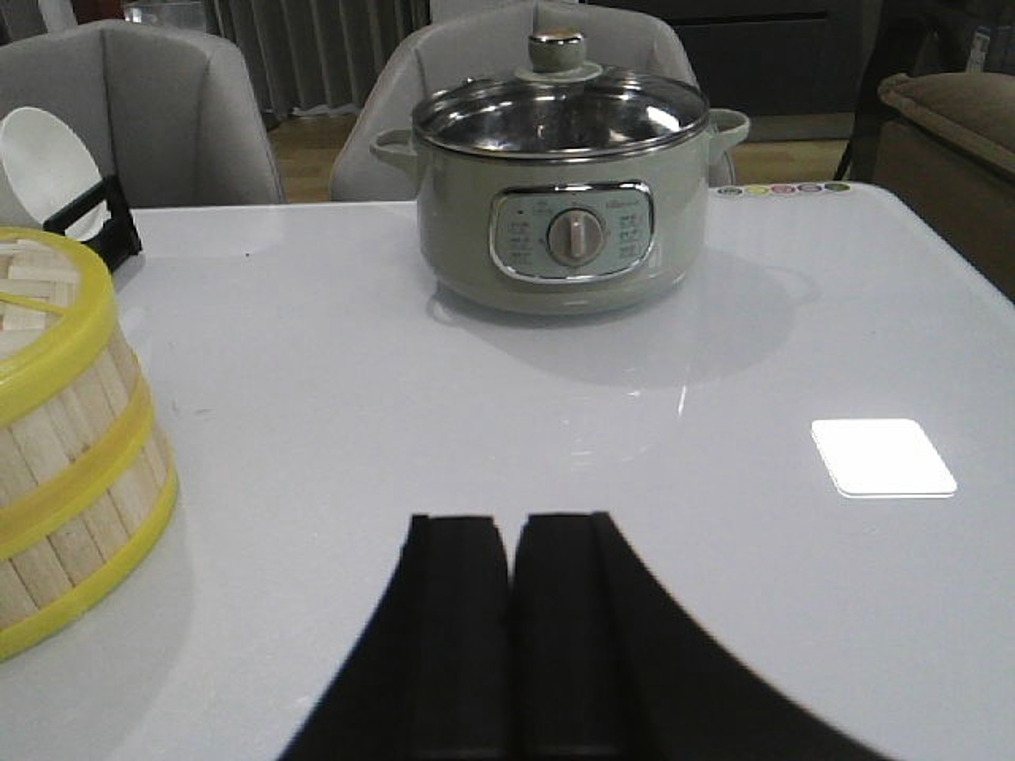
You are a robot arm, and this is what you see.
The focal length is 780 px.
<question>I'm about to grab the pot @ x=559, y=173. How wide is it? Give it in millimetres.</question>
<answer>251 millimeters</answer>
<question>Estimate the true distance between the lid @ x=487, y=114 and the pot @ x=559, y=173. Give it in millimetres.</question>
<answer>145 millimeters</answer>
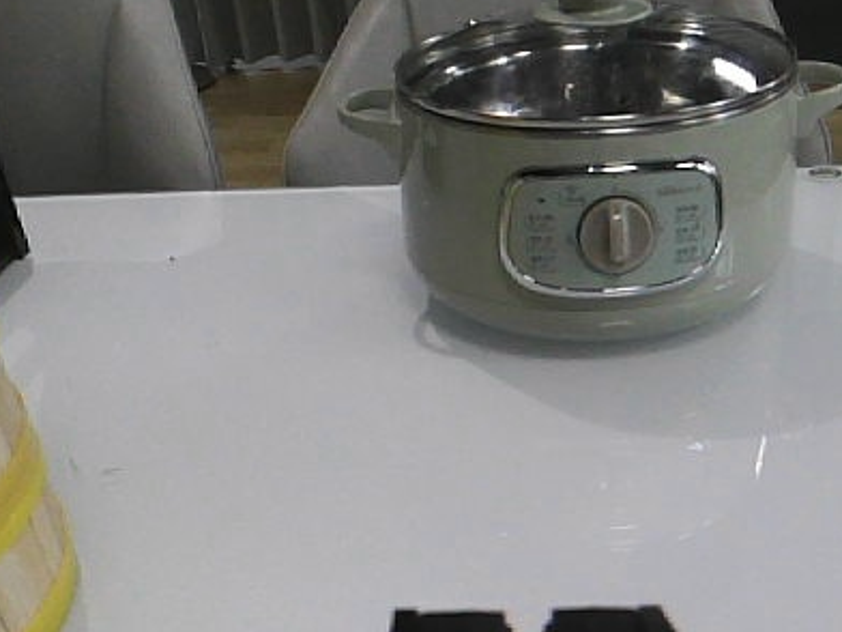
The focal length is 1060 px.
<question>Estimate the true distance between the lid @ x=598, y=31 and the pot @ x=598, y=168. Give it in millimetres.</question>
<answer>111 millimeters</answer>
